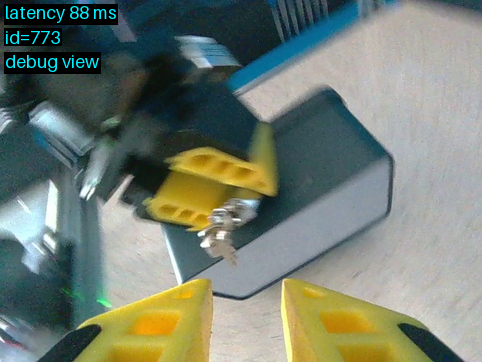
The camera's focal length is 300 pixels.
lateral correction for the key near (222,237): left
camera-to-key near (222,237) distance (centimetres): 17.6
